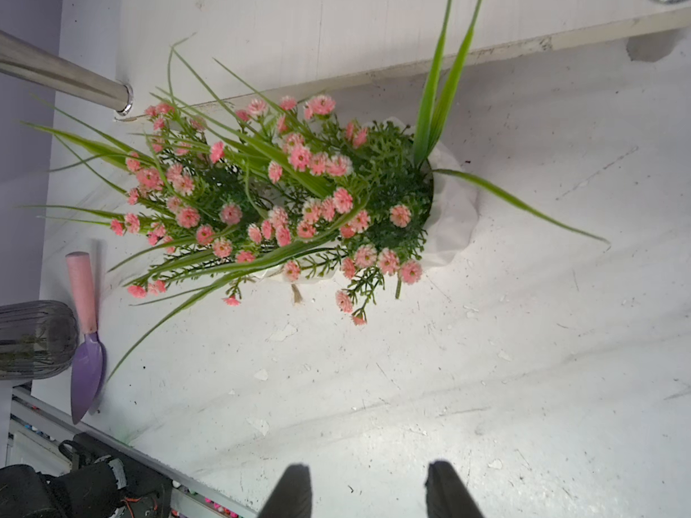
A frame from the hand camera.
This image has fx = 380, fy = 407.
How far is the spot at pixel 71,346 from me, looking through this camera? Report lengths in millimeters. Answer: 563 millimeters
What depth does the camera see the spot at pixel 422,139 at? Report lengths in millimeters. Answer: 183 millimeters
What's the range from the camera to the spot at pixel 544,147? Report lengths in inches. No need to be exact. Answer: 10 inches
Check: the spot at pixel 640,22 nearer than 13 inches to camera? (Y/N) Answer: Y
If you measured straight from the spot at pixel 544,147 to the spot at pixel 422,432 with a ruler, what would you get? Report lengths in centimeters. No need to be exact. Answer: 22 centimeters
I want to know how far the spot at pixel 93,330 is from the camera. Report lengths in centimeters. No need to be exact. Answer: 54 centimeters
